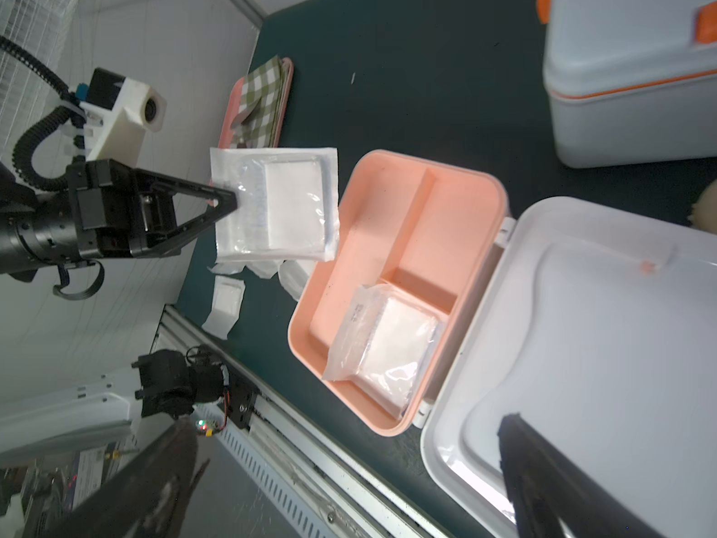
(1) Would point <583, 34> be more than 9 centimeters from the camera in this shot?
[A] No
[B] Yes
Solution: [B] Yes
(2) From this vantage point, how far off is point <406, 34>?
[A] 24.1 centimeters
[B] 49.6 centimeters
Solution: [B] 49.6 centimeters
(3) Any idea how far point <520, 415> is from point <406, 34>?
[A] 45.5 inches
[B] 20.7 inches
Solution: [B] 20.7 inches
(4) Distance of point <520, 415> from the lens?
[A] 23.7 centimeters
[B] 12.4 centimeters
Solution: [A] 23.7 centimeters
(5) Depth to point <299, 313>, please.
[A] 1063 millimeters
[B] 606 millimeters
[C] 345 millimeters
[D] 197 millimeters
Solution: [C] 345 millimeters
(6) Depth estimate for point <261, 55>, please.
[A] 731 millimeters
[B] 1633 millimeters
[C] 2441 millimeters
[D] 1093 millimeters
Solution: [A] 731 millimeters
